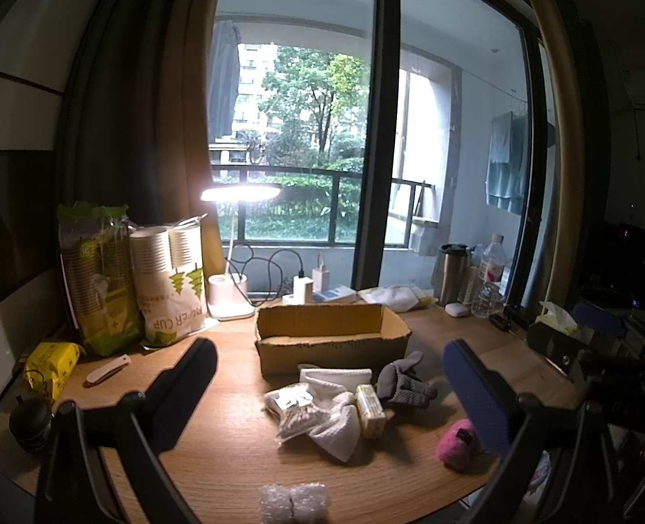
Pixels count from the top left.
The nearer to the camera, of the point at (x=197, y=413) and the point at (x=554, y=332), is the point at (x=554, y=332).
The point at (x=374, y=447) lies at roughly 28 cm from the camera.
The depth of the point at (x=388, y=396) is 34 cm.
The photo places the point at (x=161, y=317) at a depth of 42 cm.
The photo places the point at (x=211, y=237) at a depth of 59 cm.
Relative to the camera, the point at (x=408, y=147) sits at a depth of 220 cm.
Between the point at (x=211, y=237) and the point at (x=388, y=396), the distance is 49 cm.
